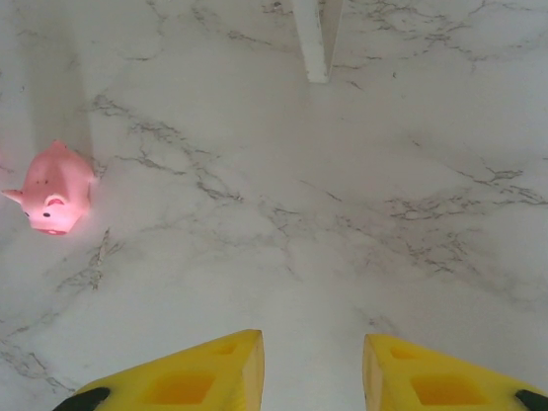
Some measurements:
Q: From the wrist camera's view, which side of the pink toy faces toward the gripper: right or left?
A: right
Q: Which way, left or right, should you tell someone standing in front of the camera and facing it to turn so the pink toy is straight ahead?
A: right
